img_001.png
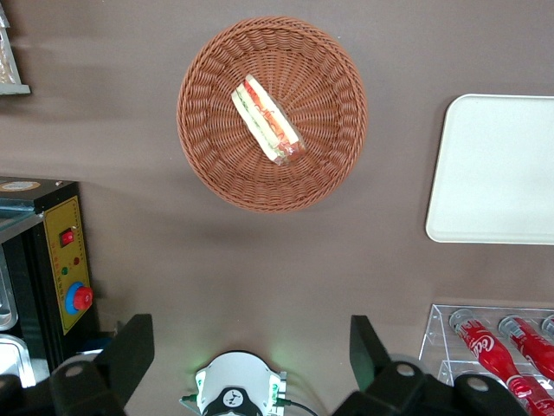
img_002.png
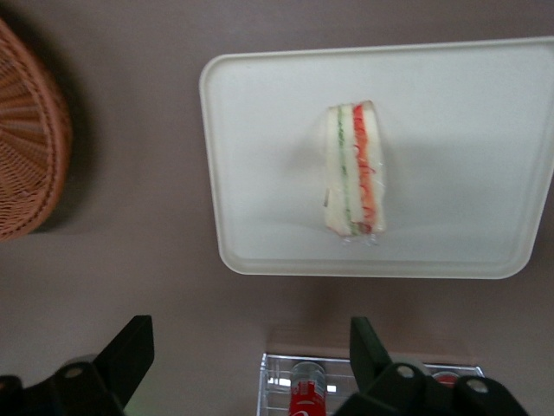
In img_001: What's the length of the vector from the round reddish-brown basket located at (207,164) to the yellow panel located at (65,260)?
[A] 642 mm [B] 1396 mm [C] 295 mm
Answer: C
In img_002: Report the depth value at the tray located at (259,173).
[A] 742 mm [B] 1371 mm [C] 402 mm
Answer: C
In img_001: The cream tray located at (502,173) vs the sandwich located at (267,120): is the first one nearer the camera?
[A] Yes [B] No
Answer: B
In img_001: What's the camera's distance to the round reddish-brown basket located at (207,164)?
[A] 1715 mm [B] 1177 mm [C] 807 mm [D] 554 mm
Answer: D
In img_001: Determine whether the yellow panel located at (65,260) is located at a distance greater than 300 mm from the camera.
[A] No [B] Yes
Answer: B
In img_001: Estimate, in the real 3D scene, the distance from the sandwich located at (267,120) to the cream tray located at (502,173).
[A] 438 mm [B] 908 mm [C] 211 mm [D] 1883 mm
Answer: A
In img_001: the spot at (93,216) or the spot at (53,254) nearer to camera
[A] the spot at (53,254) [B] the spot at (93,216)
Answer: A
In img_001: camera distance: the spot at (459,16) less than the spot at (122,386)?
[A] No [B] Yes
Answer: A
